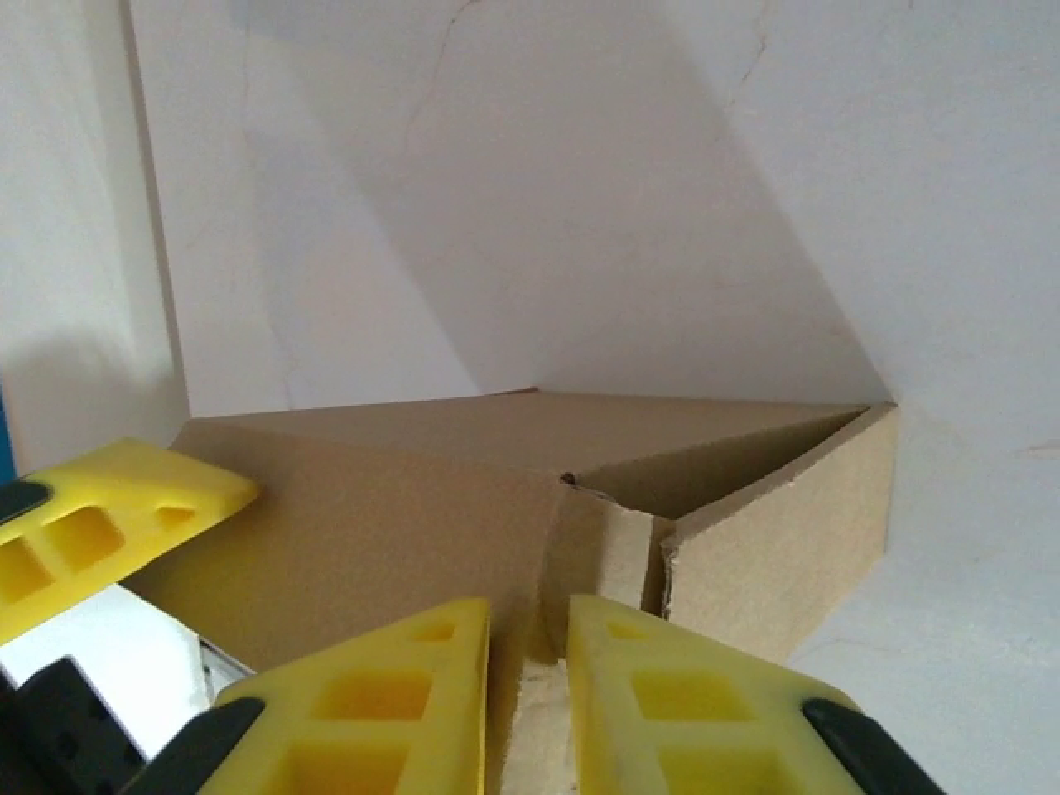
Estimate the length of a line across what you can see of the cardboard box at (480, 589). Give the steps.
True span ≈ 18.4 cm
Endpoints: (133, 576), (833, 604)
Span in the image = sqrt((833 - 133)^2 + (604 - 576)^2) = 701 px
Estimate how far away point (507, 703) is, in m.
0.09
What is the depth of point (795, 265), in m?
0.22
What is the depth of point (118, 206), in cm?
61.5
